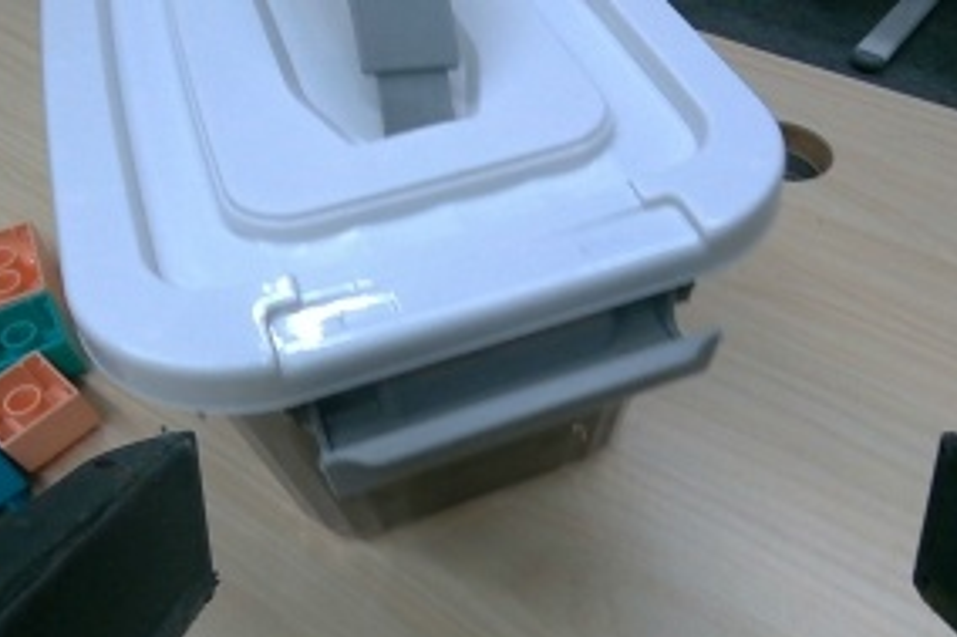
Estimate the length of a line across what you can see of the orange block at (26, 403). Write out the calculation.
Real span ≈ 3.6 cm
Endpoints: (3, 375), (62, 448)
Span in pixels = √((62 − 3)² + (448 − 375)²) = 94 px
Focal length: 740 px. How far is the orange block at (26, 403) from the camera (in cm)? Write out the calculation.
Depth = focal length × real span ÷ span in pixels = 740 × 3.6 ÷ 94 = 28.3 cm
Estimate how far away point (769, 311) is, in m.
0.319
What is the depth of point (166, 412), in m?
0.293
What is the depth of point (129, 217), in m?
0.161
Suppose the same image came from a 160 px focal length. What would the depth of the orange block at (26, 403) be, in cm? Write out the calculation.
Depth = focal length × real span ÷ span in pixels = 160 × 3.6 ÷ 94 = 6.1 cm
